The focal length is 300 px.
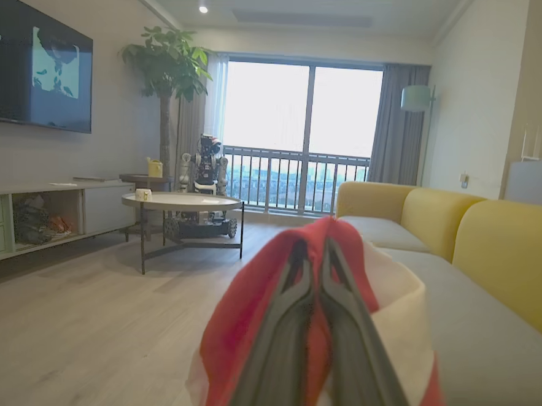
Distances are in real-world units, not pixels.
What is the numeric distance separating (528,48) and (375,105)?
2267 millimetres

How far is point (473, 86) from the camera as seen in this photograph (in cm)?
216.2

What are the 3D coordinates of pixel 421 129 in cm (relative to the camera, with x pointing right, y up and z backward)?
(180.2, 88.9, -344.8)

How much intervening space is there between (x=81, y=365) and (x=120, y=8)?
118.78 inches

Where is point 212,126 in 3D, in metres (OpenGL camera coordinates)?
(-0.737, 0.986, -4.075)

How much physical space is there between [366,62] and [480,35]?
5.038ft

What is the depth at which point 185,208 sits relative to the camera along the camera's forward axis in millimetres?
1974

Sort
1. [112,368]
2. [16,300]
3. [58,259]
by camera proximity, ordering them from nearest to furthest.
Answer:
[112,368] → [16,300] → [58,259]

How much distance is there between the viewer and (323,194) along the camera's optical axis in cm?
402.3

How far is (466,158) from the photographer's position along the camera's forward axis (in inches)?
83.91

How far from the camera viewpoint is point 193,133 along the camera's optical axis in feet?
13.292

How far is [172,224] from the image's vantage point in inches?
111.74

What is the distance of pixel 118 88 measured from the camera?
2.997 meters

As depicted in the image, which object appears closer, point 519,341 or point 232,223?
point 519,341

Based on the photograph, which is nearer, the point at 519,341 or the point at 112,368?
the point at 519,341

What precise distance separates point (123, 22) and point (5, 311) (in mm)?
2636

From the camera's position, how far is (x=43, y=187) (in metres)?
1.923
